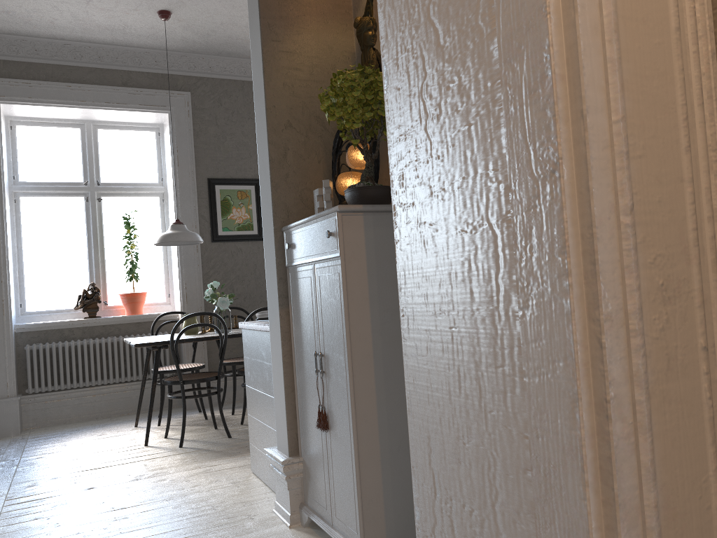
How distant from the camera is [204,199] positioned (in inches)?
233

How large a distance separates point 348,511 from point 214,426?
2803mm

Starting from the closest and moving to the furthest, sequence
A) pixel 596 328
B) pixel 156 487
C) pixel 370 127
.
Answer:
pixel 596 328
pixel 370 127
pixel 156 487

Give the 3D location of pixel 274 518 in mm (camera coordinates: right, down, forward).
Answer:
(-497, 1112, 2771)

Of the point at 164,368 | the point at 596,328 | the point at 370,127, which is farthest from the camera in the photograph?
the point at 164,368

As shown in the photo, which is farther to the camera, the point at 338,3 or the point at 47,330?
the point at 47,330

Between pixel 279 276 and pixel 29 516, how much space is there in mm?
1774

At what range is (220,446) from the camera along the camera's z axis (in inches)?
166

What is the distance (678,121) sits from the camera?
663mm

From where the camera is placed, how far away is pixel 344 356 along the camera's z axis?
86.2 inches

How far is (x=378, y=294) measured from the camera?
2.21 m

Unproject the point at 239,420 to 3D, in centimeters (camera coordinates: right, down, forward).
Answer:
(-118, 123, 503)

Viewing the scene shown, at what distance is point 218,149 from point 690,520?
5.88 meters

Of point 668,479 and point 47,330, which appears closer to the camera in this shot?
point 668,479

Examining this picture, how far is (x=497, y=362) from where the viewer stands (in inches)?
28.7

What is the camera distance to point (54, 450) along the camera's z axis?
175 inches

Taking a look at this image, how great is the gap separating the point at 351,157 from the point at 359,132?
0.42 ft

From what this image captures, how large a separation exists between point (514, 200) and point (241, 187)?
566 centimetres

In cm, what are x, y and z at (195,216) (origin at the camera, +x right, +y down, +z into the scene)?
(-179, -50, 585)

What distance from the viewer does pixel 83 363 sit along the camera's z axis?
5.57 metres

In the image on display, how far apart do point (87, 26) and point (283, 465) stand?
424cm

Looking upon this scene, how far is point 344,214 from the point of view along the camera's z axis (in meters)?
2.17

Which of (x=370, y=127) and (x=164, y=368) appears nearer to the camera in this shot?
(x=370, y=127)
